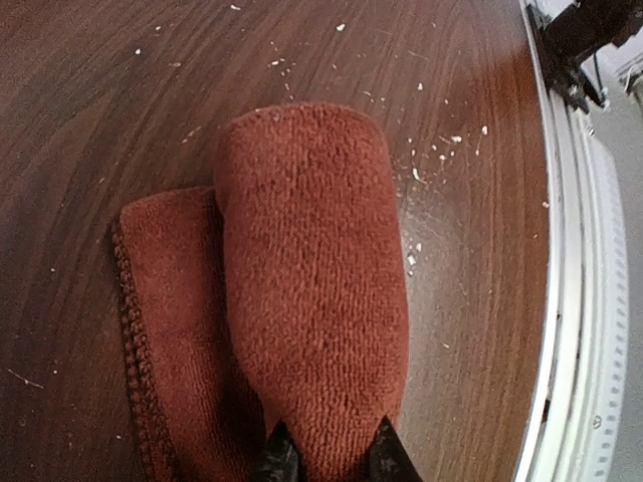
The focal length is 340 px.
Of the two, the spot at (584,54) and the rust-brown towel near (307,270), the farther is the spot at (584,54).
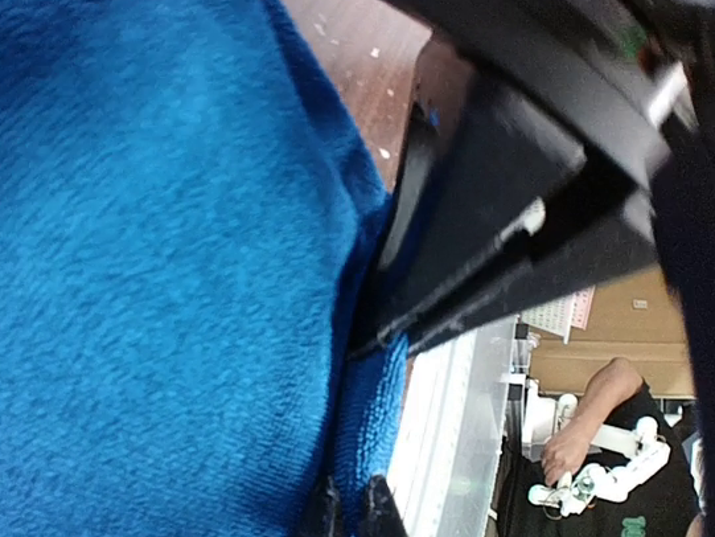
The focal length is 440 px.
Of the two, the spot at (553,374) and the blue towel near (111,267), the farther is the spot at (553,374).
